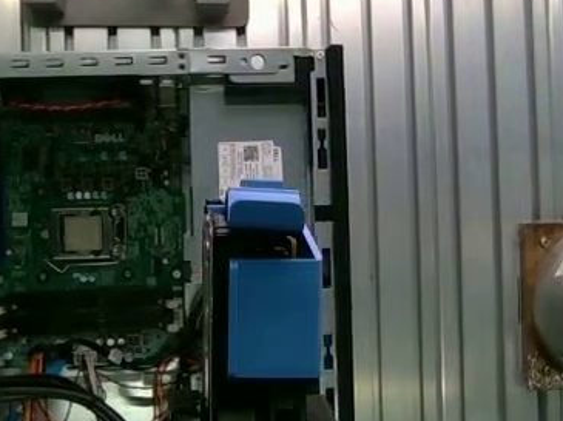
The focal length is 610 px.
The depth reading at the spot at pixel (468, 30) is 23 in.
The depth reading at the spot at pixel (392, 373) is 24 in.
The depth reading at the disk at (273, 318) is 5 in.
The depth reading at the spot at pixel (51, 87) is 15 in.
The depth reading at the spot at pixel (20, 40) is 21 in.
